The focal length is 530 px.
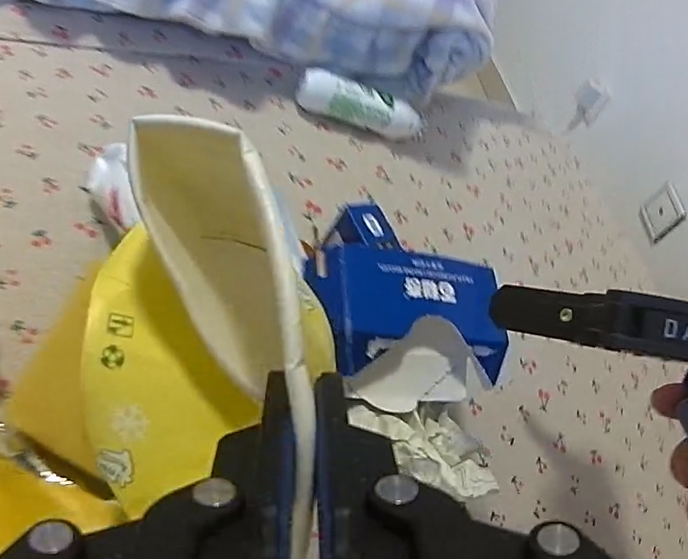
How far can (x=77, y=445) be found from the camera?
0.585 ft

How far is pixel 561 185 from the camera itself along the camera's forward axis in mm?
607

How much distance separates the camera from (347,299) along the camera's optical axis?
9.42 inches

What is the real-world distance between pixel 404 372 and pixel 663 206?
868 millimetres

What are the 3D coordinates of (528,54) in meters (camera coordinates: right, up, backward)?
(0.570, 0.672, -1.417)

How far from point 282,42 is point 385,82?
105mm

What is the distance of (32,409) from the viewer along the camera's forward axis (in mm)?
177

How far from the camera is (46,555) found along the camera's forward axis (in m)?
0.06

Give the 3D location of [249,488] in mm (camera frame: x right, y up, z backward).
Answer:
(-15, -34, -80)

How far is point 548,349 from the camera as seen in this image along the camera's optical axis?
40.4 cm

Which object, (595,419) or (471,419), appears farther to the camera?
(595,419)

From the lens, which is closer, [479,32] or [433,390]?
[433,390]

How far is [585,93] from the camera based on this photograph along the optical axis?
3.671ft

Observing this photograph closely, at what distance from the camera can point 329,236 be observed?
312 millimetres

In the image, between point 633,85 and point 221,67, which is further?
point 633,85

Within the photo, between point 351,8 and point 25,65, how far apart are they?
26.4 centimetres

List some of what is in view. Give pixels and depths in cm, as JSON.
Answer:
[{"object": "yellow paper cup", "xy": [215, 302], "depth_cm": 13.1}]

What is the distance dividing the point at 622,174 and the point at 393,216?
83.1cm
